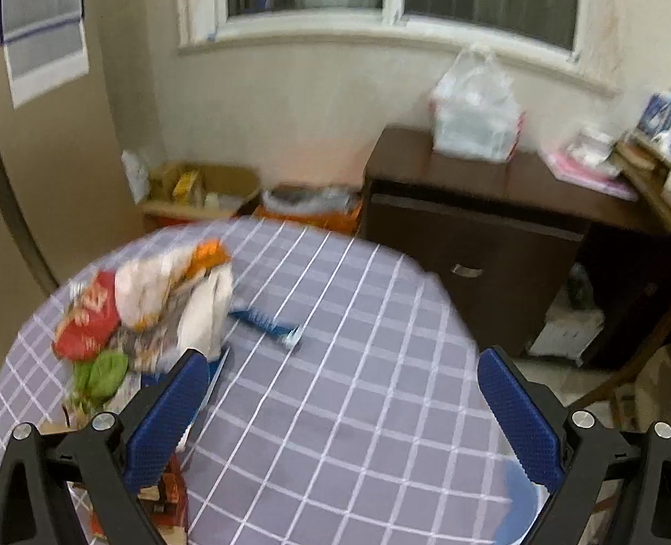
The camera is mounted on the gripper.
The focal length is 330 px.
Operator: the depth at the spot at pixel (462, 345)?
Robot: 31.9 centimetres
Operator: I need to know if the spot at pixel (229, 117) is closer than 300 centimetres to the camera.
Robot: Yes
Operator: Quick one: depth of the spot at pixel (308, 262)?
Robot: 41.3 centimetres
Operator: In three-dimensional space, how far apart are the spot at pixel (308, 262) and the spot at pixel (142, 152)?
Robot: 144.6 centimetres
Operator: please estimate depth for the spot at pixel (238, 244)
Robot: 43.7 centimetres
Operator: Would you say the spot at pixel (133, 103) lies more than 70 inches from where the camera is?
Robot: No
